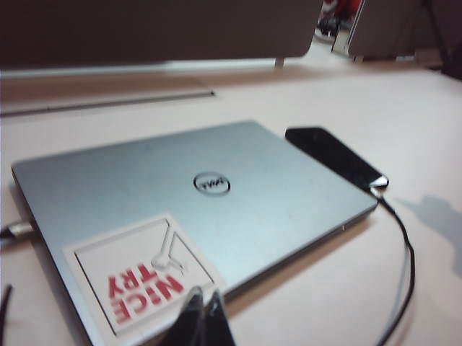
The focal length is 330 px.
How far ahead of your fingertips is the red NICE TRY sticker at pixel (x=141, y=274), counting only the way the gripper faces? 112 mm
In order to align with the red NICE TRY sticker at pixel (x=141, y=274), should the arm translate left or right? left
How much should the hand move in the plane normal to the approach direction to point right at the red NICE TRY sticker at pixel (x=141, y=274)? left by 63 mm; down by 104 mm
